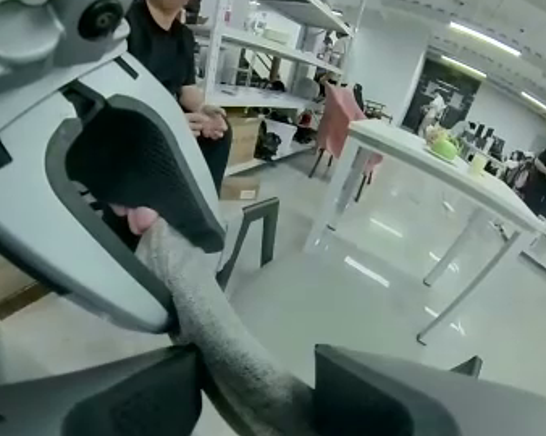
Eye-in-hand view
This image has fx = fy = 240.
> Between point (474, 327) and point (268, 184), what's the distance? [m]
1.79 m.
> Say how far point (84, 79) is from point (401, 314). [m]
1.48 m.
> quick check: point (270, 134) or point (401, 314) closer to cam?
Point (401, 314).
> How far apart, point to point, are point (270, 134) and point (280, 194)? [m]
0.50 m.
